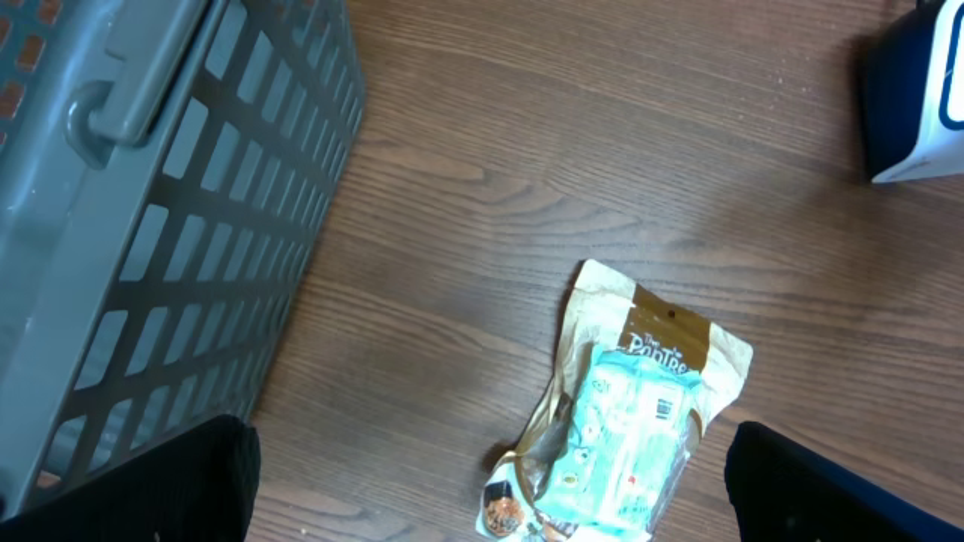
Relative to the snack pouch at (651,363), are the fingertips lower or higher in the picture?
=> The fingertips are lower in the picture.
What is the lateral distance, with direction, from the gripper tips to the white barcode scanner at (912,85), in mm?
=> About 303 mm to the right.
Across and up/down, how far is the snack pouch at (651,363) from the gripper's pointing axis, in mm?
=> Go 120 mm to the right and 139 mm down.
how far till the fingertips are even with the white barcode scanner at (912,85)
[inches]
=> About 11.7 in along the axis.
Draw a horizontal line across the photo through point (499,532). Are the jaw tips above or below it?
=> The jaw tips appear above point (499,532) in the photo.
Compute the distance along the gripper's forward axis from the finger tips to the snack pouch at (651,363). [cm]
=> About 21.3 cm.
